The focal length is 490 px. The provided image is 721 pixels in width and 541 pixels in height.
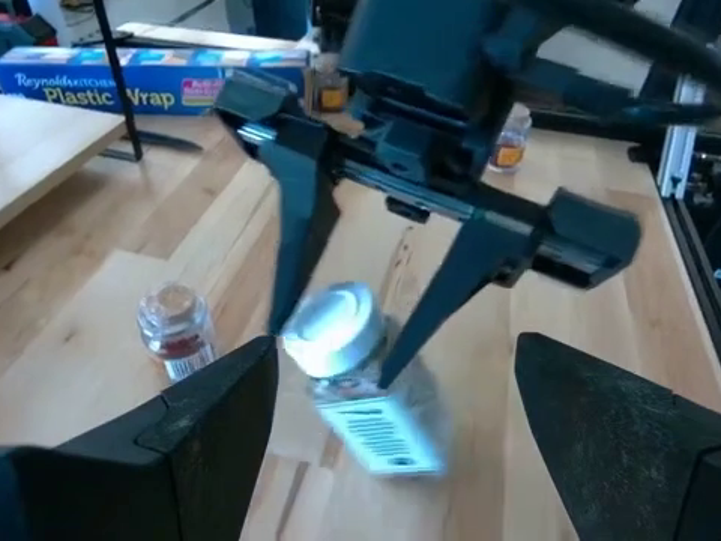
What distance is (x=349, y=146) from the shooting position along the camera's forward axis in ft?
0.684

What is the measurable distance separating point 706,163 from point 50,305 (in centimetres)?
62.8

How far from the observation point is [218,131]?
1.747 ft

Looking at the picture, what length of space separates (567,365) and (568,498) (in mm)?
24

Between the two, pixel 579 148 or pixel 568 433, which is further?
pixel 579 148

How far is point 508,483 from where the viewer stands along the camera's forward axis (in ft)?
0.871

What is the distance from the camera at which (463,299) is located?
7.41 inches

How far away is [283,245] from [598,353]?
0.800ft

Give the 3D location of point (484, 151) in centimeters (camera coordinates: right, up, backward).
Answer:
(4.9, 4.7, -19.2)

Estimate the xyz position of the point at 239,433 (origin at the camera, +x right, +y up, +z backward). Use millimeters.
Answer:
(-20, -27, -81)

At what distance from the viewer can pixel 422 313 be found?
0.190 m

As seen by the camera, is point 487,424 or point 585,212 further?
point 487,424

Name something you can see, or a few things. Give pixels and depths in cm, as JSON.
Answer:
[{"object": "held jar", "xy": [173, 326], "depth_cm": 26.7}]

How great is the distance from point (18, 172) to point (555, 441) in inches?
17.47

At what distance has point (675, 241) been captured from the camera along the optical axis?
42.9cm

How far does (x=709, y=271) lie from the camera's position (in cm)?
40.0

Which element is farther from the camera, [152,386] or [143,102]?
[143,102]

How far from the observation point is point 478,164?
19.7cm
